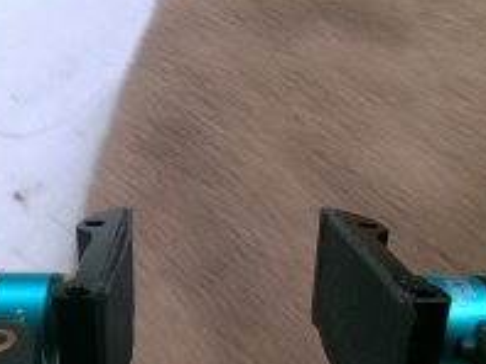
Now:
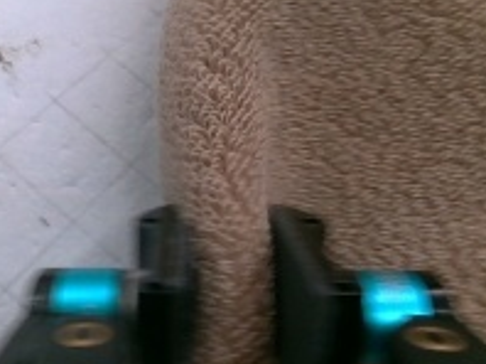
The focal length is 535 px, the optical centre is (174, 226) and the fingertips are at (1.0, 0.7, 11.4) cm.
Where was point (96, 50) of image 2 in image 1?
[77, 185]
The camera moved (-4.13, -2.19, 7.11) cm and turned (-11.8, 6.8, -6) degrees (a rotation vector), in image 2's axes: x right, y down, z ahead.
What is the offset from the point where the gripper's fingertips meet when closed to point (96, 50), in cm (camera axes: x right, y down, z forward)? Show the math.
In image 1: (77, 185)
Lens distortion: small
Corrected for the turn = (77, 185) rotated by (11.8, -6.8, 6) degrees = (15, 54)
Parallax in x = 15 - 96 = -81 px
Pixels from centre = 15 - 174 = -159 px
Depth = (focal length * move right - pixels from centre * move ahead) / parallax = (535 * (-4.13) - (-159) * 7.11) / (-81) = (-2209.55 - (-1130.49)) / (-81) = -1079.06 / (-81) = 13.3 cm
Right of the camera = (x - centre x) * depth / focal length = (96 - 174) * 13.3 / 535 = -1.9 cm
Down from the camera = (y - centre y) * depth / focal length = (50 - 226) * 13.3 / 535 = -4.4 cm
From the fingertips = (right, down, depth) - fingertips = (-1.9, -4.4, 13.3) - (1.0, 0.7, 11.4) = (-2.9, -5.1, 1.9) cm
Between the fingers? no
